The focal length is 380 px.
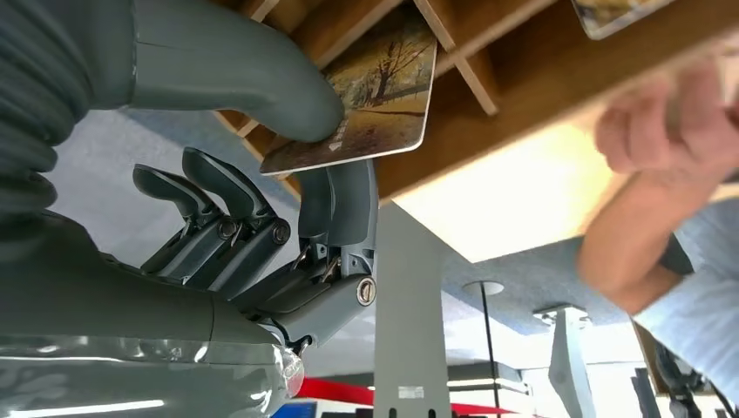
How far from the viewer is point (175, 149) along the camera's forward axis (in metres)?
0.927

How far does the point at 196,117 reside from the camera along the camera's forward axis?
862 mm
